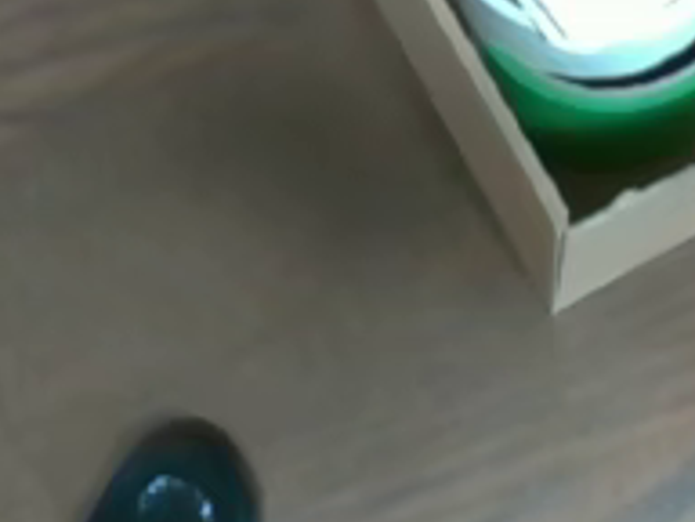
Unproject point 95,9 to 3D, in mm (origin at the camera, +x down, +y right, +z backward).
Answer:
(-85, -83, -426)

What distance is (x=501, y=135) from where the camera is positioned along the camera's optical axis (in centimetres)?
29.1

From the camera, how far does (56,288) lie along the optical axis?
401 mm

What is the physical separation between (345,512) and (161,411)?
68 mm

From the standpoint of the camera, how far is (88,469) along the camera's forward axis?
384mm

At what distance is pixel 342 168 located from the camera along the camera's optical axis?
0.40 meters

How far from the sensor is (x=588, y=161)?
36.5cm

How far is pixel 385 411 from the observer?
37.3cm

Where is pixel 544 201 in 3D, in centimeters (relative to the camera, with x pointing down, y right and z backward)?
(-1.4, 4.8, -28.2)

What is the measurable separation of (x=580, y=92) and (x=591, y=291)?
7.4 centimetres

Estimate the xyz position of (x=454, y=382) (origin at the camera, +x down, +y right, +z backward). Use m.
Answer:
(0.039, 0.035, -0.372)

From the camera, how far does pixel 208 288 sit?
39.3cm

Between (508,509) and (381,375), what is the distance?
0.192ft

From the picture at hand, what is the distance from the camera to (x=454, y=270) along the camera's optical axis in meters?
0.38

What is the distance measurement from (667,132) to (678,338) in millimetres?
66

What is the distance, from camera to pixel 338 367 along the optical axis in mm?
380
